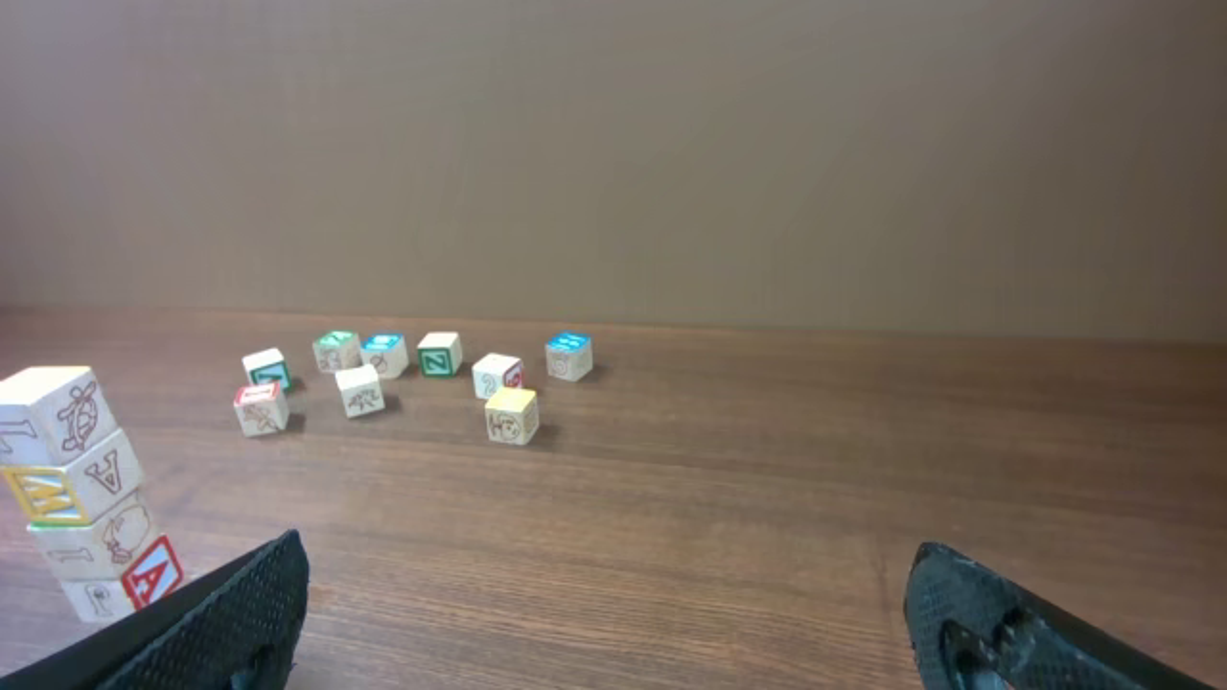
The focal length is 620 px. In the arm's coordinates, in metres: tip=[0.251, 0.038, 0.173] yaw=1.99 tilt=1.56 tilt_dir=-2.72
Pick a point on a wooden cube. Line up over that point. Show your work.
Wooden cube: pixel (58, 420)
Going straight down, the gripper lands: below the image
Error right in the image ≈ -0.224 m
Error up in the image ≈ 0.139 m
Image right, in the arm's axes = (cos(yaw), sin(yaw)) = (cos(1.99), sin(1.99)) = (-0.407, 0.913)
Image up, in the arm's axes = (-sin(yaw), cos(yaw)) = (-0.913, -0.407)
Move = error right * image right + error up * image up = -0.224 * (-0.407, 0.913) + 0.139 * (-0.913, -0.407) = (-0.036, -0.261) m
New position = tip + move = (0.251, 0.038) + (-0.036, -0.261) = (0.215, -0.223) m
Length of the move = sqrt((-0.036)^2 + (-0.261)^2) = 0.263 m
Lined up to begin with (within 0.02 m)? 0.263 >= 0.02, so no
